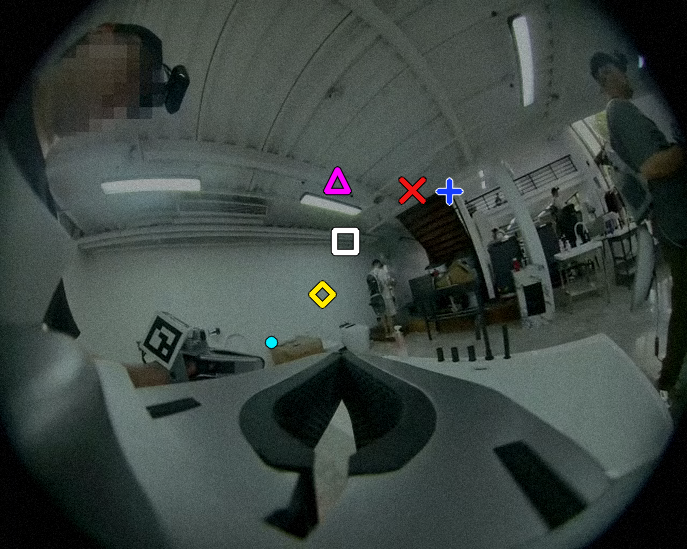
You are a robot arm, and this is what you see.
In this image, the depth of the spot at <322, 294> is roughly 3.5 m.
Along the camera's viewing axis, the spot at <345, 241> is 4.4 m out.
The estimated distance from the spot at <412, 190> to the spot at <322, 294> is 3.0 m.
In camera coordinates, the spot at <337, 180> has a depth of 2.2 m.
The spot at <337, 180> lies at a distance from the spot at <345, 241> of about 2.2 m.
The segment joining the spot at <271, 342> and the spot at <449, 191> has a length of 4.9 m.
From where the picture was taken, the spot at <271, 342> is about 2.5 m away.
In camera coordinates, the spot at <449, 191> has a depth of 3.2 m.
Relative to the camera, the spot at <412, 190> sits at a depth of 3.0 m.
